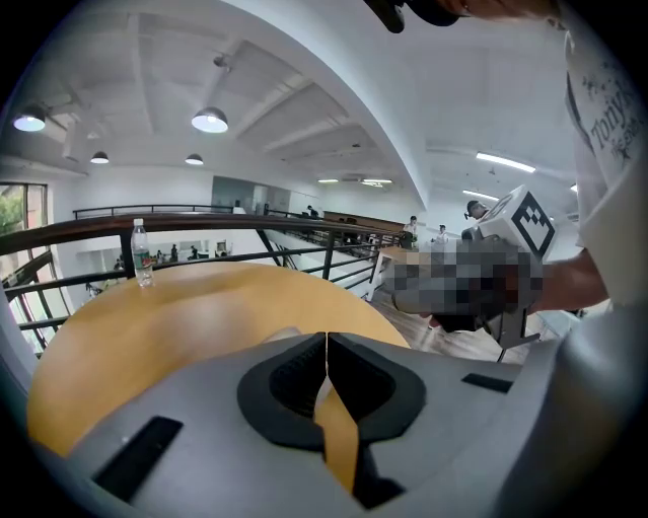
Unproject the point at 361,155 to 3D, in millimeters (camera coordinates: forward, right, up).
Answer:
(4230, 1182, 3281)

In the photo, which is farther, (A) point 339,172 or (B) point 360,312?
(A) point 339,172

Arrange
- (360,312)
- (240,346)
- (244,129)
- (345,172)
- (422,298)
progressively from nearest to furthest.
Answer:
(422,298) < (240,346) < (360,312) < (244,129) < (345,172)

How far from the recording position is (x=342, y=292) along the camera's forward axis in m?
0.61

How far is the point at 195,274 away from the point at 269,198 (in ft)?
20.49

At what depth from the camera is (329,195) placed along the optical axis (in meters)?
6.30

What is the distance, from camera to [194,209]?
4262 mm

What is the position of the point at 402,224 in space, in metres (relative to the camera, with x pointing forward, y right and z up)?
(5.593, 3.085, 1.364)

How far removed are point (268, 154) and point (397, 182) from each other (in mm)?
5247

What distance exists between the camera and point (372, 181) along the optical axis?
539.6cm

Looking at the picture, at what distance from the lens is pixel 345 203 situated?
614.0cm

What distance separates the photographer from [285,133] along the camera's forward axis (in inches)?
145.27

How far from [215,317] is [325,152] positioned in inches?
221.90

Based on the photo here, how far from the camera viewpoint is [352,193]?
235.68 inches

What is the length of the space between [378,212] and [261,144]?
16.816 feet

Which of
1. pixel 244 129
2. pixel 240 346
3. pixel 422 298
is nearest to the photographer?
pixel 422 298

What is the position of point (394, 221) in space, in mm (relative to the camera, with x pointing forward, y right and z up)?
(5668, 2817, 1492)

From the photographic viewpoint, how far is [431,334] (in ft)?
4.97

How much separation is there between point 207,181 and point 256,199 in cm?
198.2

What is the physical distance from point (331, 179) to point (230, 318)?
665.2cm

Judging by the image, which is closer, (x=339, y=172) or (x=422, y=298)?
(x=422, y=298)

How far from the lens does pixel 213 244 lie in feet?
16.25
